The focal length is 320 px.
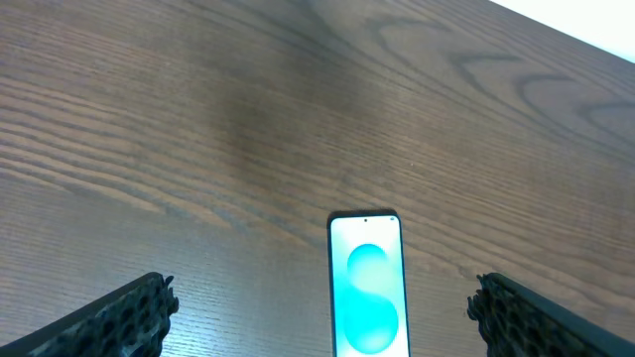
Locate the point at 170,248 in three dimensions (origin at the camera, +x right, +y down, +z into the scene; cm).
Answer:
(-13.1, 6.1, 28.0)

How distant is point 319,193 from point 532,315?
254 mm

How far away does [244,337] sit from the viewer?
28.4cm

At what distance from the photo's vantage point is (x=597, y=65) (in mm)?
448

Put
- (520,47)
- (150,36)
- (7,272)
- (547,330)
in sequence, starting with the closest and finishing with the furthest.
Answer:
(547,330)
(7,272)
(150,36)
(520,47)

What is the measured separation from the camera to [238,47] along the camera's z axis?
1.057ft

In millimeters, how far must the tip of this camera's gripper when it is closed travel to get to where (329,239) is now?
219

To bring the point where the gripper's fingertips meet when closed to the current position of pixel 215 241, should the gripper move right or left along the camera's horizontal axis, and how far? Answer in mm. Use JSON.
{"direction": "left", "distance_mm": 93}

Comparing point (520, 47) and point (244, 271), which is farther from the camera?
point (520, 47)

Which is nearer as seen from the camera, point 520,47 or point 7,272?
point 7,272

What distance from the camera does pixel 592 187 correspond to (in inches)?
16.19

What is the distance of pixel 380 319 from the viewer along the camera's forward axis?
305mm

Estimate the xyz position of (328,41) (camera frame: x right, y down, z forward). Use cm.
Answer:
(0.9, -14.9, 34.8)

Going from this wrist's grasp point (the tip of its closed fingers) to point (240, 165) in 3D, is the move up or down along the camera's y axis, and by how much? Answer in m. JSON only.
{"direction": "up", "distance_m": 0.047}

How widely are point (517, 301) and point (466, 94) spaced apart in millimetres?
357

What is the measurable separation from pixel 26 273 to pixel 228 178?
0.172 m

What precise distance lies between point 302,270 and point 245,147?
129mm

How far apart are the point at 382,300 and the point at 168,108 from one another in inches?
10.66

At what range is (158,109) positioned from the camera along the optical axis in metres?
0.294

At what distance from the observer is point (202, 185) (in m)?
0.294

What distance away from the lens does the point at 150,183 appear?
283mm

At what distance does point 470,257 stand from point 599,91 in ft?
1.036

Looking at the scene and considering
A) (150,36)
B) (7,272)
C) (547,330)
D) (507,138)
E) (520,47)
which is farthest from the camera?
(520,47)

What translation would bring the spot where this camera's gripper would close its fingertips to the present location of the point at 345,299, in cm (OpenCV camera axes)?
(2.5, 8.0, 20.8)

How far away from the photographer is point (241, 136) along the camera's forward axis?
31.0 cm

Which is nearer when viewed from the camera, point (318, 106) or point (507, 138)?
point (318, 106)

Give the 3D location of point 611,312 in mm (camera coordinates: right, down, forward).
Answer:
(354, 163, 388)
